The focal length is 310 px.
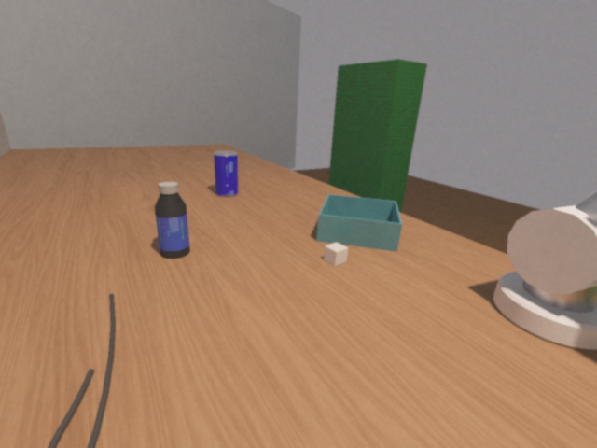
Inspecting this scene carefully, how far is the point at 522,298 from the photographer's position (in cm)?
41.2

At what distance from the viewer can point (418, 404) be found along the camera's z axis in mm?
296

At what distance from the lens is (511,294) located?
0.420 metres

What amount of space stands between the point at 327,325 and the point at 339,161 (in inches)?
66.53

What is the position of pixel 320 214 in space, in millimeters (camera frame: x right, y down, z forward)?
(43, -19, 617)

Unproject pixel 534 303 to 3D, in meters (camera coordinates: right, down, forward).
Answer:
(0.303, 0.103, 0.401)

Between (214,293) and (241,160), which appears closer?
(214,293)

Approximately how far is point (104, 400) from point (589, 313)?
1.798 ft

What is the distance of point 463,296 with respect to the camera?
0.473 m

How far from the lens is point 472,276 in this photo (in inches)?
20.87

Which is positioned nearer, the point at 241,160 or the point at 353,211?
the point at 353,211

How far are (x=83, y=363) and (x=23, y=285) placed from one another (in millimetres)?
219

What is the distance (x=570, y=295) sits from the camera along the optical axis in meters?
0.383

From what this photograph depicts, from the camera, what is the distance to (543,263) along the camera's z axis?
0.384 metres

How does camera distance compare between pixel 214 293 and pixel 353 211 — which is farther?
pixel 353 211

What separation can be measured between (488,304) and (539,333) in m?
0.072

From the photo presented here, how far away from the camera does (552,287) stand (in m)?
0.377

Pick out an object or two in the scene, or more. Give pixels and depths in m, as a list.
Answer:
- can (226, 174): 0.866 m
- bin (360, 228): 0.606 m
- bottle (172, 222): 0.515 m
- block (336, 254): 0.532 m
